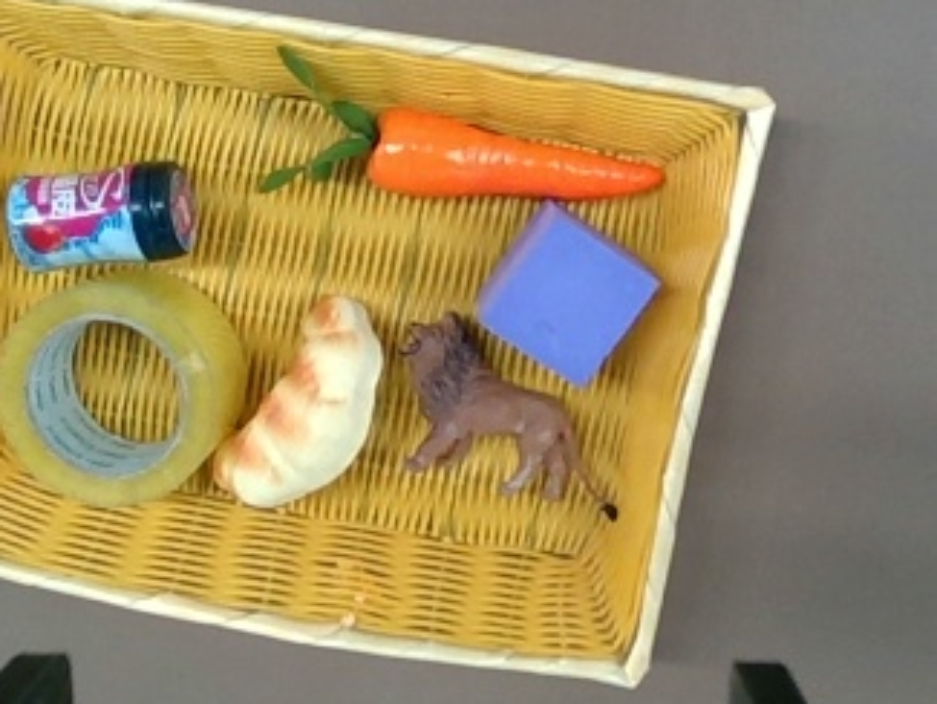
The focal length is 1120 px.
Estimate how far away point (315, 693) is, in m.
0.61
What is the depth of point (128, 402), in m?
0.59
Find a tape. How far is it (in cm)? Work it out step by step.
Pixel: (64, 448)
Edges: (33, 470), (206, 297)
Apparent span = sqrt((206 - 33)^2 + (470 - 297)^2) = 245 px
Actual span: about 11.9 cm
Distance from the camera = focal length * actual span / apparent span = 1120 * 11.9 / 245 = 54.4 cm
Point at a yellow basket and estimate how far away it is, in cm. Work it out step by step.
Pixel: (27, 76)
Edges: (256, 629), (345, 27)
Apparent span = sqrt((345 - 256)^2 + (629 - 27)^2) = 609 px
Actual span: about 29.2 cm
Distance from the camera = focal length * actual span / apparent span = 1120 * 29.2 / 609 = 53.7 cm
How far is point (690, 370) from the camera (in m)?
0.52
